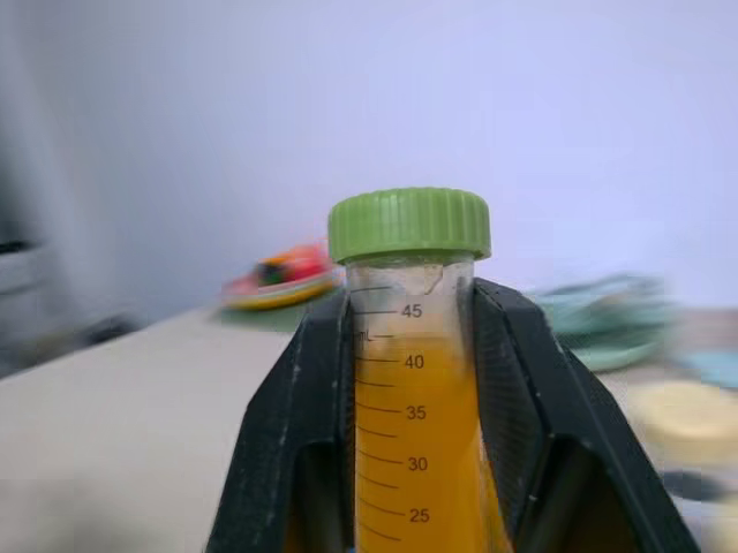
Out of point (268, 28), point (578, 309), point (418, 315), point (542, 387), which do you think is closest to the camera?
point (542, 387)

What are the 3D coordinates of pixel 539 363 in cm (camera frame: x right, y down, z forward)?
(2.6, 1.3, 6.7)

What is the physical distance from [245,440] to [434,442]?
0.041 m

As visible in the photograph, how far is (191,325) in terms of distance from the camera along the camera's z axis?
81.0cm

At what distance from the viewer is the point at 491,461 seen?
0.085 m

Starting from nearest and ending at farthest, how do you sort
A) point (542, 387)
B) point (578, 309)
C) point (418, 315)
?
point (542, 387) < point (418, 315) < point (578, 309)

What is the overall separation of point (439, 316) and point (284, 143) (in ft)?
2.563

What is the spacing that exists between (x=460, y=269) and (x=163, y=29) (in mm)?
1019

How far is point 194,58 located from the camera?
86.8 cm

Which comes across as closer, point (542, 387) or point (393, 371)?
point (542, 387)

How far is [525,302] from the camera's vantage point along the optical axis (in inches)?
3.30

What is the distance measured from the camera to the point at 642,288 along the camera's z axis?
0.448m

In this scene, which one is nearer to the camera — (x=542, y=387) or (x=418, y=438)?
(x=542, y=387)

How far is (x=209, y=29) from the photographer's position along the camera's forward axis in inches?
32.65

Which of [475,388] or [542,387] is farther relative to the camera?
[475,388]

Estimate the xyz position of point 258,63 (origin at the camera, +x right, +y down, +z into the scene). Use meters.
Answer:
(-0.182, -0.369, 0.797)

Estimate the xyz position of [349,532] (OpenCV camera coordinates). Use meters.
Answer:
(-0.002, 0.040, 0.071)

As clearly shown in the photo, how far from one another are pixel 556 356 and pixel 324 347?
36mm

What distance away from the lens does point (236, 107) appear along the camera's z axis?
84.8cm

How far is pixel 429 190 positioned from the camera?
85 millimetres

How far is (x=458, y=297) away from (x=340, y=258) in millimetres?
24

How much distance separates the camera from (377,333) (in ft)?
0.291

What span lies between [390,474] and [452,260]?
0.043 m
